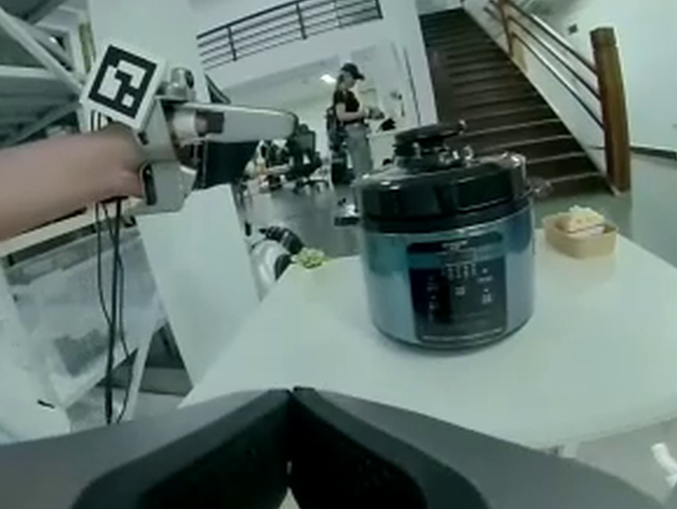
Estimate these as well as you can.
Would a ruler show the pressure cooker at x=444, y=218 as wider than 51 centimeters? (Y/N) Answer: N.
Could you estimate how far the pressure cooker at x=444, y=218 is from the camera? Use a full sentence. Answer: Relative to the camera, the pressure cooker at x=444, y=218 sits at a depth of 37.9 centimeters.
